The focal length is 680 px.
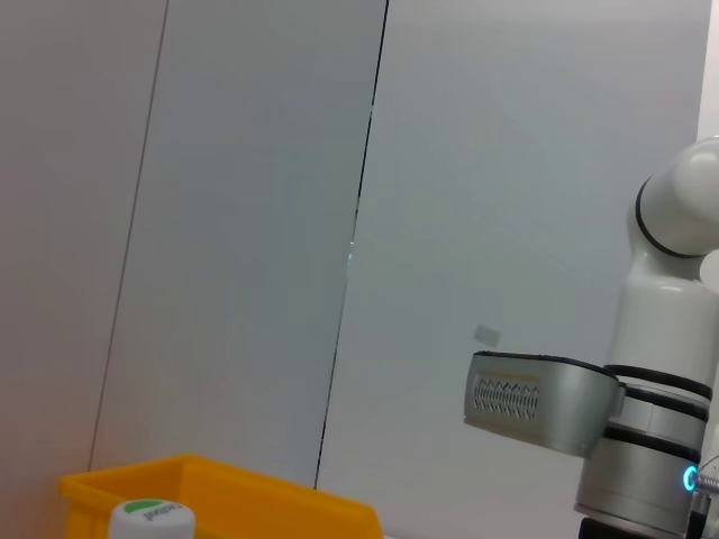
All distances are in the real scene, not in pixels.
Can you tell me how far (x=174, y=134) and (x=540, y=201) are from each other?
0.457 meters

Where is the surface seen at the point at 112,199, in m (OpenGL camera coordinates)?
(-0.185, 0.057, -0.532)

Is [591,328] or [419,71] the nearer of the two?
[591,328]

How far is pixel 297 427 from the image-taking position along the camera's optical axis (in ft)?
2.749

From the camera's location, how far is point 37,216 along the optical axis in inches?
18.58

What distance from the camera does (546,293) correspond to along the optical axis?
824 mm

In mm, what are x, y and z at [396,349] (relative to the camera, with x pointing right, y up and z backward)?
(56, -100, -882)

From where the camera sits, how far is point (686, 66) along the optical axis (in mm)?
796

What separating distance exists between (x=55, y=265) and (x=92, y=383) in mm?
101

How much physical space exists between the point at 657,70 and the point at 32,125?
680 millimetres

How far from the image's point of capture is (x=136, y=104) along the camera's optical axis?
21.44 inches

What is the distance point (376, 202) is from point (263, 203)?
231 millimetres

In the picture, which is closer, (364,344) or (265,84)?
(265,84)

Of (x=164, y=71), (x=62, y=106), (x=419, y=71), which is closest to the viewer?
(x=62, y=106)

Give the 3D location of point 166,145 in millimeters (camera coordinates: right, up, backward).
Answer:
(-156, 108, -580)

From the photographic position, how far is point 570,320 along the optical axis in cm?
81.2

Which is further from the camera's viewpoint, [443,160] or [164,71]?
[443,160]

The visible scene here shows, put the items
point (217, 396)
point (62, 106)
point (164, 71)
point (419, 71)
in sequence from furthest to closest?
point (419, 71) > point (217, 396) > point (164, 71) > point (62, 106)

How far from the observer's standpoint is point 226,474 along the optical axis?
577 millimetres

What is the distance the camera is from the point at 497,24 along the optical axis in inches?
34.62

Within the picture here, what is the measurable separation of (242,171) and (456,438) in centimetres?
42.1

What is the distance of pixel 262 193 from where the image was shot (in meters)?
0.715

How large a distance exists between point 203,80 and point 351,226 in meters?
0.342
